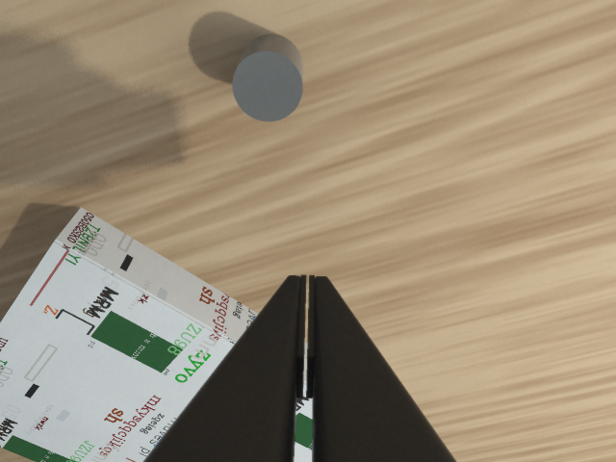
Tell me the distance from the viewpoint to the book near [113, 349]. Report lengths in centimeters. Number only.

24.1

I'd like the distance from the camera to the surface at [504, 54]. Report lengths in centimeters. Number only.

20.3

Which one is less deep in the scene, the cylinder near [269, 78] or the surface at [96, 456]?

cylinder near [269, 78]

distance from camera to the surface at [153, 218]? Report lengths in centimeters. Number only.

23.9

